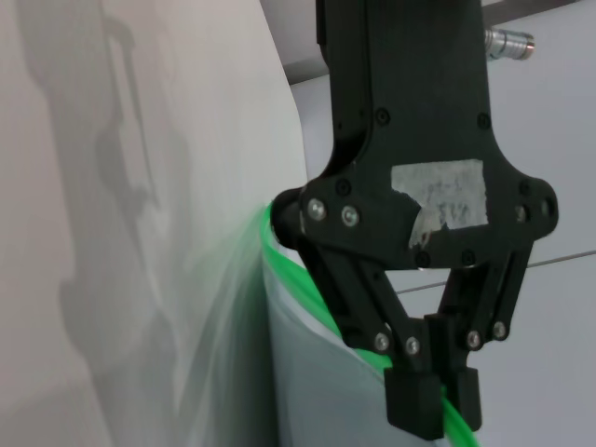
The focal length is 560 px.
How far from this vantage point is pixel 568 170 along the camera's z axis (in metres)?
0.587

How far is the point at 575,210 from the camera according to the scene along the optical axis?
22.24 inches

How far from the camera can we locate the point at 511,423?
490 millimetres

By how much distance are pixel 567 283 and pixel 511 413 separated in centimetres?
13.5

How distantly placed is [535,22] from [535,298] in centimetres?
36.3

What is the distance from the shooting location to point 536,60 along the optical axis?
26.23 inches

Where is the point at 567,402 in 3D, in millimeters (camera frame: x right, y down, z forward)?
(226, 153, 489)

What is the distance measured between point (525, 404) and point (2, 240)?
0.471 meters

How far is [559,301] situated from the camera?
1.737 feet

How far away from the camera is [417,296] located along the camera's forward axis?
0.563m

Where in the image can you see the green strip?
(288,270)

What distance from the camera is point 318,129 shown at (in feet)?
2.512

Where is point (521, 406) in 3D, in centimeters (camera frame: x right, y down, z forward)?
(18.9, 15.8, 49.4)

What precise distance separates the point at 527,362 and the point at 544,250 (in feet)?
0.370

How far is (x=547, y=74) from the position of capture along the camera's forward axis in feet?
2.141
